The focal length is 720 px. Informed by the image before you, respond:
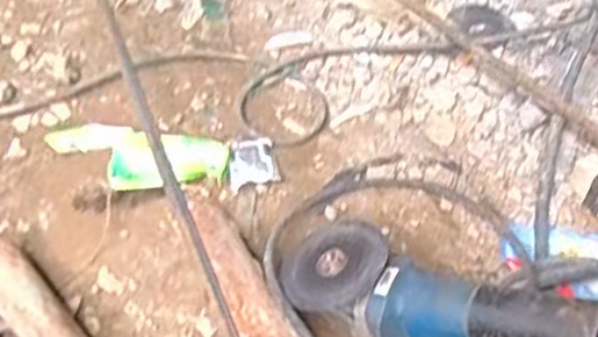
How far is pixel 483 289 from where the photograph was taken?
21.89 inches

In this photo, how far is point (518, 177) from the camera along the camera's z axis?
751 mm

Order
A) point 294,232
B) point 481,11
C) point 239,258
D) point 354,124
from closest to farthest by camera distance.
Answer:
point 239,258 < point 294,232 < point 354,124 < point 481,11

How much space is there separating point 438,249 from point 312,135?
0.196 metres

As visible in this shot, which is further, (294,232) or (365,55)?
(365,55)

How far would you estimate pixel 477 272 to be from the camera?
2.236ft

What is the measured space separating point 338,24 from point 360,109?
0.157 meters

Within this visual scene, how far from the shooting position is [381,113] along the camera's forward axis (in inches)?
32.44

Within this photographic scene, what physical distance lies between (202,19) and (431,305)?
1.763 feet

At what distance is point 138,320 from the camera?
67.0 cm

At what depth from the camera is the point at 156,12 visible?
96.8 centimetres

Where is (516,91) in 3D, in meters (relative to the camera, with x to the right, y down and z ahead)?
(0.245, -0.087, 0.811)

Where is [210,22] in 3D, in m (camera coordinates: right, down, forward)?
(-0.112, -0.186, 0.951)

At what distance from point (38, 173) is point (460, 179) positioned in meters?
0.443

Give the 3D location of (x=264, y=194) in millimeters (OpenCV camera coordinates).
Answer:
(-36, 27, 752)

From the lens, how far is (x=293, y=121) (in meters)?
0.819

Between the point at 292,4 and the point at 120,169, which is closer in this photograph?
the point at 120,169

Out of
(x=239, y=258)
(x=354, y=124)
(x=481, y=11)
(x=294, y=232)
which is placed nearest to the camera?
(x=239, y=258)

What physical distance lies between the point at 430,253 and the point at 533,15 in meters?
0.379

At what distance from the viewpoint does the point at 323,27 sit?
0.933 metres

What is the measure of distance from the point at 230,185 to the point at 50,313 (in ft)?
0.735

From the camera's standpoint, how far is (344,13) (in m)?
0.943

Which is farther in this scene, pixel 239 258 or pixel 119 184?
pixel 119 184
